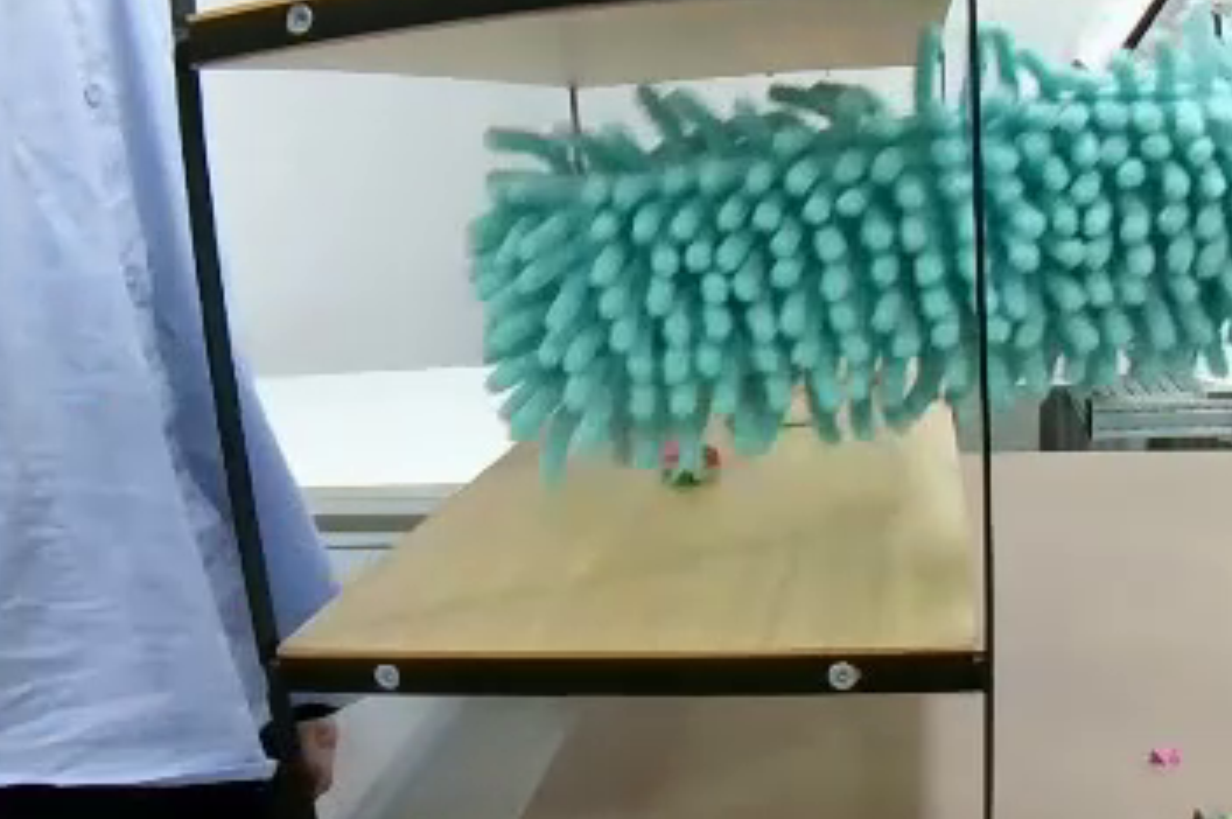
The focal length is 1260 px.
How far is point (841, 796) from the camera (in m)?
0.57
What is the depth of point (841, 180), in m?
0.30
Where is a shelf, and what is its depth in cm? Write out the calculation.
Position in the image: (771, 586)
Endpoints: (354, 581), (979, 548)
Span in the image = sqrt((979 - 354)^2 + (581 - 548)^2) = 626 px
Real span ≈ 20.0 cm
Depth = focal length * real span / span in the image = 1260 * 20.0 / 626 = 40.3 cm
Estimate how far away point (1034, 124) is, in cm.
29.5
